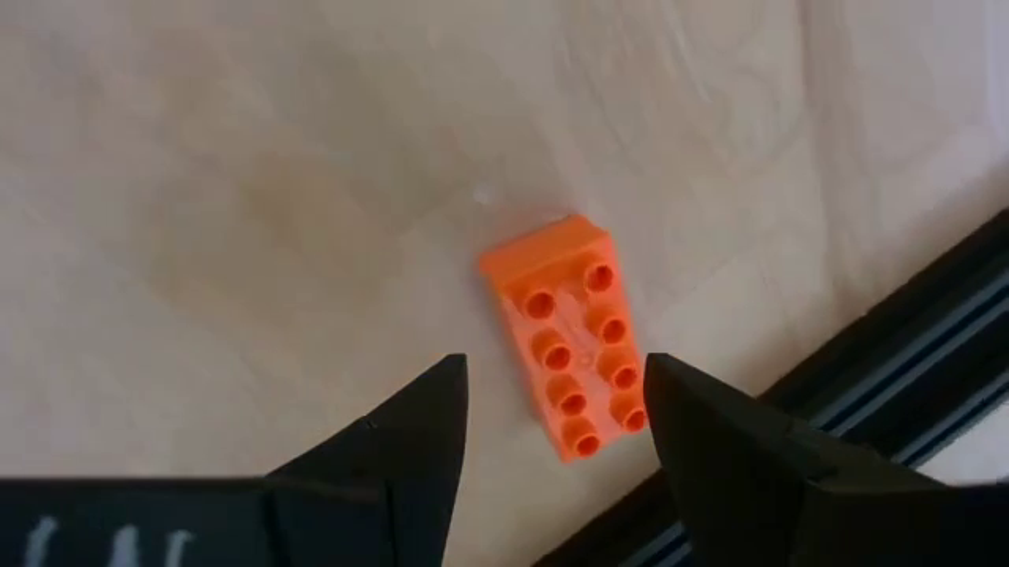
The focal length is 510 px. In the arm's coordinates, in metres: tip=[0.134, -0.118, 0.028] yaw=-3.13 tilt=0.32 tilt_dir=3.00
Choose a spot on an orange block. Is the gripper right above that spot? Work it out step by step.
Orange block: pixel (571, 355)
Where the gripper would land: (517, 320)
Gap right in the image ≈ 0.014 m
Gap up in the image ≈ -0.010 m
Image right, in the arm's axes = (cos(yaw), sin(yaw)) = (cos(-3.13), sin(-3.13)) = (-1.000, -0.012)
Image up, in the arm's axes = (-sin(yaw), cos(yaw)) = (0.012, -1.000)
Move = gap right × image right + gap up × image up = 0.014 × (-1.000, -0.012) + (-0.010) × (0.012, -1.000) = (-0.014, 0.010) m
Goal = tip + move = (0.134, -0.118) + (-0.014, 0.010) = (0.120, -0.108) m
Distance to move = √((-0.014)² + 0.010²) = 0.017 m
Lined up (within 0.02 m)? 0.017 < 0.02, so yes
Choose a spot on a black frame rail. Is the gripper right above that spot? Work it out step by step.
Black frame rail: pixel (883, 426)
Where the gripper would land: (517, 320)
Gap right in the image ≈ 0.156 m
Gap up in the image ≈ -0.071 m
Image right, in the arm's axes = (cos(yaw), sin(yaw)) = (cos(-3.13), sin(-3.13)) = (-1.000, -0.012)
Image up, in the arm's axes = (-sin(yaw), cos(yaw)) = (0.012, -1.000)
Move = gap right × image right + gap up × image up = 0.156 × (-1.000, -0.012) + (-0.071) × (0.012, -1.000) = (-0.157, 0.069) m
Goal = tip + move = (0.134, -0.118) + (-0.157, 0.069) = (-0.023, -0.049) m
Distance to move = √((-0.157)² + 0.069²) = 0.171 m
Lined up (within 0.02 m)? 0.171 ≥ 0.02, so no
